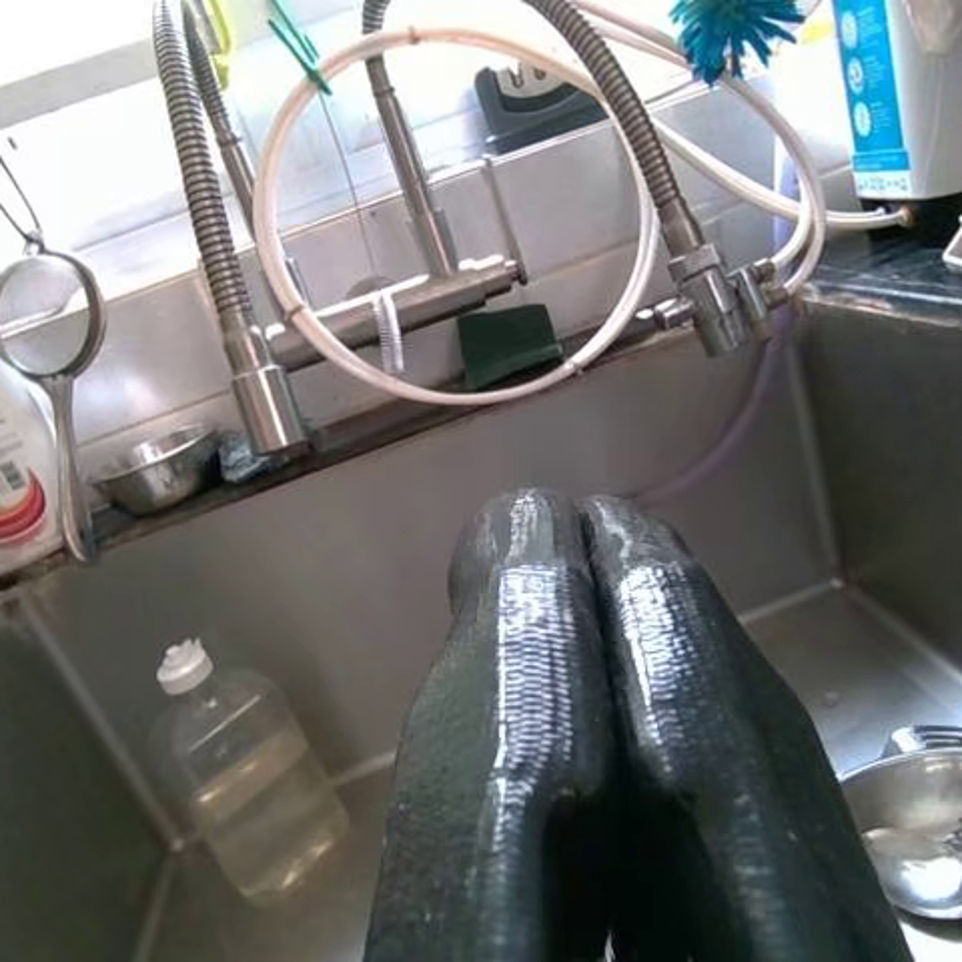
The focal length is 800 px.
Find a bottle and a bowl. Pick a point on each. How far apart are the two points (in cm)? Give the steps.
Bottle: pixel (243, 770), depth ≈ 48.2 cm
Bowl: pixel (173, 465), depth ≈ 50.2 cm
Difference in the image plane ≈ 19.2 cm
Depth difference = 50.2 − 48.2 = 2.0 cm
Distance = √(difference in the image plane² + depth difference²) = √(19.2² + 2.0²) = 19.3 cm
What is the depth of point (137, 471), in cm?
49.1
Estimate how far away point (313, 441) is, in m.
0.531
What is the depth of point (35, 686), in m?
0.485
